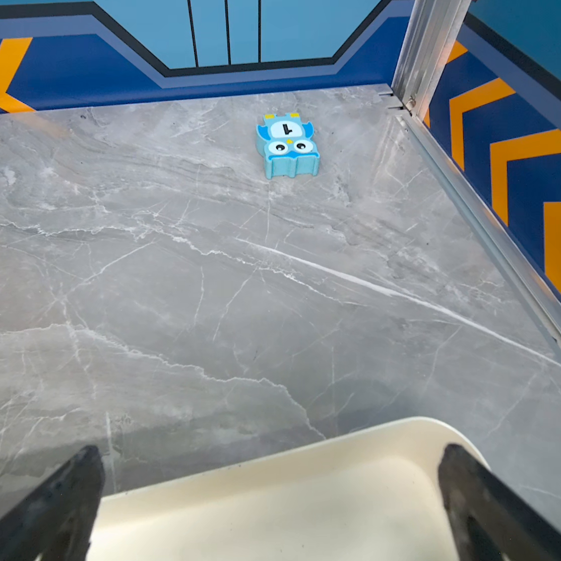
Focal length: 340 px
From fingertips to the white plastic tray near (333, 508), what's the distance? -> Approx. 98 mm
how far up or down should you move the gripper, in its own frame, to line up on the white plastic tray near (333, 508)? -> Down 85 mm
